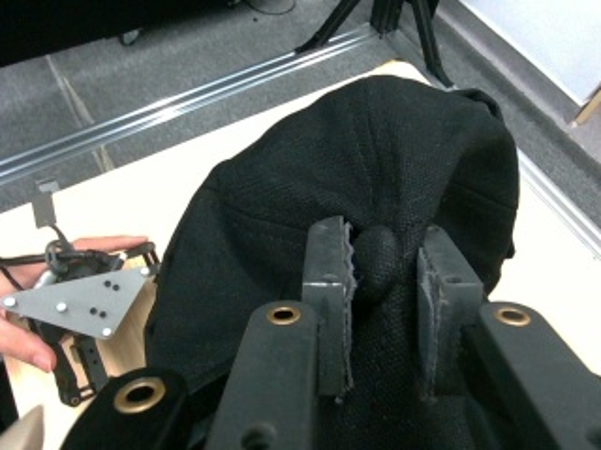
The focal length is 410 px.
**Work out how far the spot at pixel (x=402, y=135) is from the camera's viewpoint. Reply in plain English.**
About 10.6 centimetres.

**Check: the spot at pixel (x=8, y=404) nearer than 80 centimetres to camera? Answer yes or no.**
Yes

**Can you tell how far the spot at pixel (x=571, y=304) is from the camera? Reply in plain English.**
Estimated at 43.1 centimetres.

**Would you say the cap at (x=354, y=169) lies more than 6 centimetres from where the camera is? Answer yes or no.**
Yes

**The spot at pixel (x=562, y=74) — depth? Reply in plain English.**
The depth is 130.5 centimetres.

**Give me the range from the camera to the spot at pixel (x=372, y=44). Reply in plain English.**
Depth: 157.8 centimetres.

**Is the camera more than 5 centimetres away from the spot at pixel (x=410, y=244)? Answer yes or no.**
Yes

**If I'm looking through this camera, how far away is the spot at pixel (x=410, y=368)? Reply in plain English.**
Maybe 8.7 centimetres.

